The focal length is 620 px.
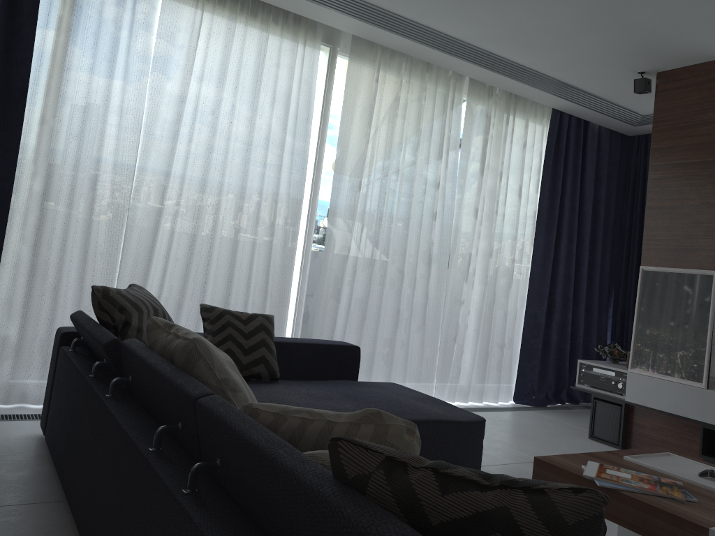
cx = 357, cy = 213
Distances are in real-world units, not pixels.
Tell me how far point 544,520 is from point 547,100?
188 inches

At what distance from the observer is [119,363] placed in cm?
212

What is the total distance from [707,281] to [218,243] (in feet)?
9.90

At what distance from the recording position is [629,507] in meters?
1.93

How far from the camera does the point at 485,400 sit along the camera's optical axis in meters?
5.02

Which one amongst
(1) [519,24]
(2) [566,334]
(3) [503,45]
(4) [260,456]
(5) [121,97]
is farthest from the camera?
(2) [566,334]

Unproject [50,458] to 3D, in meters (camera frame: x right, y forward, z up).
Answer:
(-1.28, 2.57, -1.02)

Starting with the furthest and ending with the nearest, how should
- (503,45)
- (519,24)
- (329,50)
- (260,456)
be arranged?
1. (329,50)
2. (503,45)
3. (519,24)
4. (260,456)

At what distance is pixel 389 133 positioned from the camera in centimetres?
447

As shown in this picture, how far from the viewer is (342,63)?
4.56m

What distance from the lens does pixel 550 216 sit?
5390 millimetres

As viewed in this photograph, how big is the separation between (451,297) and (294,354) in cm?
180

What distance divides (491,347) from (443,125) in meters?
1.86

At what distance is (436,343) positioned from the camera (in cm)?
471

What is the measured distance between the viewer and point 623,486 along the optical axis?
2002 mm

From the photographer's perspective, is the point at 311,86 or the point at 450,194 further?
the point at 450,194

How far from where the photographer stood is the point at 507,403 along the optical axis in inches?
202

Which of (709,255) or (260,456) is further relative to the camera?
(709,255)

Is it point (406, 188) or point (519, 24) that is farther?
point (406, 188)

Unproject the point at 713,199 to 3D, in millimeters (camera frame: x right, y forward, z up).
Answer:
(2199, 3804, 85)

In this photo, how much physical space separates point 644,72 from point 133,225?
3.53 meters

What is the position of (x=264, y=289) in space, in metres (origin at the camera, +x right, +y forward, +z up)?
(-0.60, 3.98, -0.50)

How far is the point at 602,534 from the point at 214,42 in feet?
12.0
